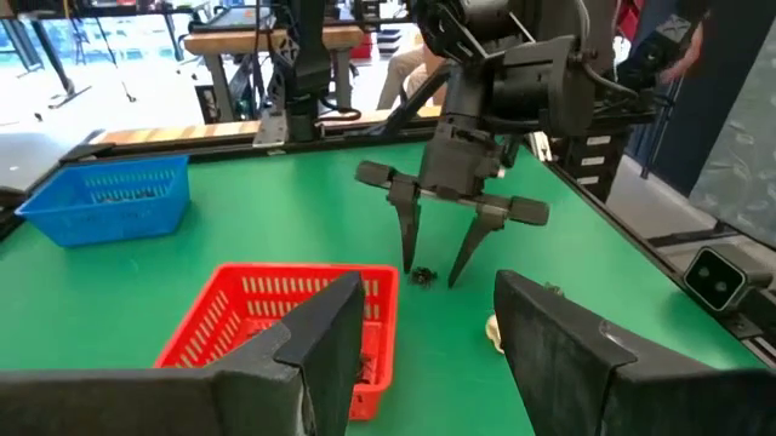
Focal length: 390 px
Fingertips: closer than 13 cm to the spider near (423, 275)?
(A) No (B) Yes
(A)

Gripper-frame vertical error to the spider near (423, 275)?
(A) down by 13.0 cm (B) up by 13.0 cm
(A)

